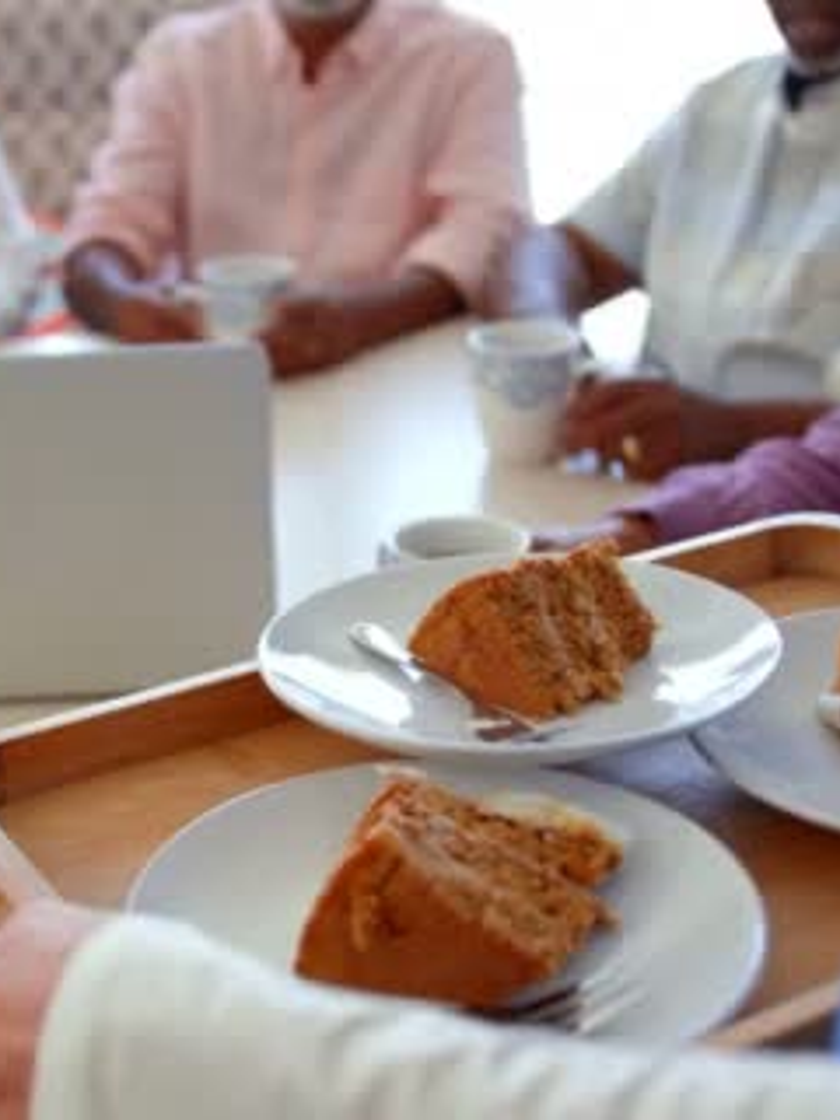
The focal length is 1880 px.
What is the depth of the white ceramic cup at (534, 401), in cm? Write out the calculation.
Opposite edges: (527, 318), (527, 467)
True span ≈ 11.5 cm
Span in pixels = 467 - 318 = 149 px
Distance = focal length · true span / span in pixels = 1880 · 11.5 / 149 = 145.1 cm
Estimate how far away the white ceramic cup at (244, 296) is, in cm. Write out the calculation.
Opposite edges: (197, 276), (295, 276)
True span ≈ 9.0 cm
Span in pixels = 295 - 197 = 98 px
Distance = focal length · true span / span in pixels = 1880 · 9.0 / 98 = 172.7 cm
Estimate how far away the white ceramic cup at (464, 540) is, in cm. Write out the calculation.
Opposite edges: (378, 547), (532, 536)
True span ≈ 9.1 cm
Span in pixels = √((532 - 378)² + (547 - 536)²) = 154 px
Distance = focal length · true span / span in pixels = 1880 · 9.1 / 154 = 111.1 cm
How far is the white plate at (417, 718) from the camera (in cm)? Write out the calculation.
Opposite edges: (254, 649), (779, 662)
True span ≈ 22.7 cm
Span in pixels = √((779 - 254)² + (662 - 649)²) = 525 px
Distance = focal length · true span / span in pixels = 1880 · 22.7 / 525 = 81.3 cm
